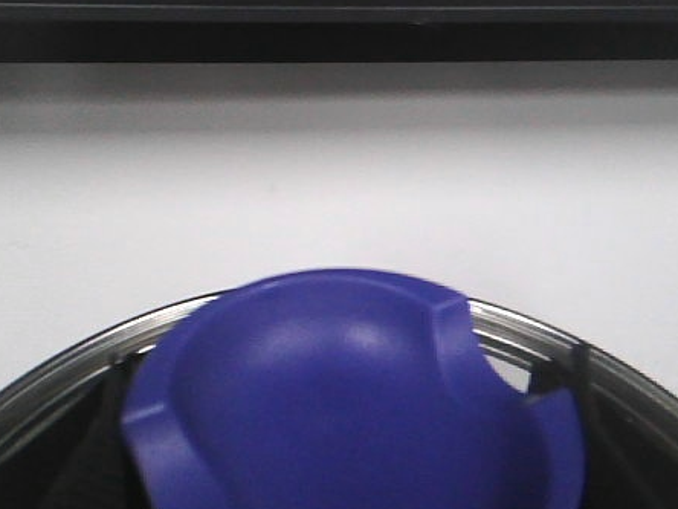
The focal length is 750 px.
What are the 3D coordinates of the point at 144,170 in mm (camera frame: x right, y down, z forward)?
(-97, -42, 373)

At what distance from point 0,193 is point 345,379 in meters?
0.31

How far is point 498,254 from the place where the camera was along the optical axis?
16.36 inches

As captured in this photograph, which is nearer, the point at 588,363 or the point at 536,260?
the point at 588,363

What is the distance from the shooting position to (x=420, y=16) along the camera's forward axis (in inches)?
11.67

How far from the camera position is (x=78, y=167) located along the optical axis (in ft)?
1.21

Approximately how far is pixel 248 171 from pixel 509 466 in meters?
0.30

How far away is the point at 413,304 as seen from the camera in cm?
11.7

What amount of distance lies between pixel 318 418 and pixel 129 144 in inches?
11.21

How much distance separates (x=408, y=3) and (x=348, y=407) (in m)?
0.23

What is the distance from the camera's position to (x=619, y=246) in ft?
1.39

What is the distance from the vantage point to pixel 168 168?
0.38 meters

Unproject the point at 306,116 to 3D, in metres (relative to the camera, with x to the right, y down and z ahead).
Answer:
(-0.017, -0.069, 0.374)

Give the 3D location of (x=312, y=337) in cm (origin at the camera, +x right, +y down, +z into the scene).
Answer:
(-0.4, 1.3, 11.8)

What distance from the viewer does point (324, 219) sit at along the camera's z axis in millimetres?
396

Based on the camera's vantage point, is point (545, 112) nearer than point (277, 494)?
No

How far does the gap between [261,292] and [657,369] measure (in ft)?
1.30

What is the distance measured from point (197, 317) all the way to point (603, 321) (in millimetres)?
368

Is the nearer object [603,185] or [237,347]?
[237,347]

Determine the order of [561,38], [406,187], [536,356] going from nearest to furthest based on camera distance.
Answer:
[536,356] → [561,38] → [406,187]

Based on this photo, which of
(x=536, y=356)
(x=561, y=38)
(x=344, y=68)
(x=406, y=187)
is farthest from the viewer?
(x=406, y=187)

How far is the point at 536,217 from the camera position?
0.41m

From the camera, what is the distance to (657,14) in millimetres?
307
